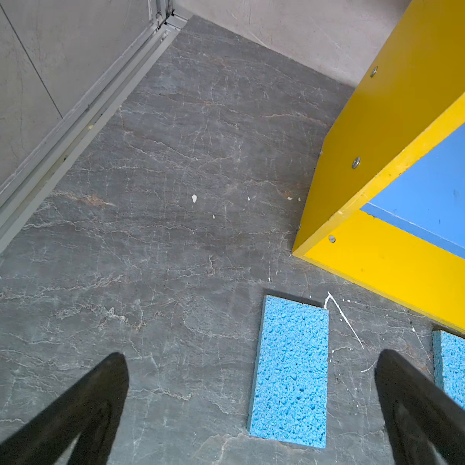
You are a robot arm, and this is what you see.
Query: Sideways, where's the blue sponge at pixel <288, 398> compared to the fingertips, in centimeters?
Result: 3.7 right
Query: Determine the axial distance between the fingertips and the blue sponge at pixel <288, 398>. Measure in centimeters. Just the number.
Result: 9.5
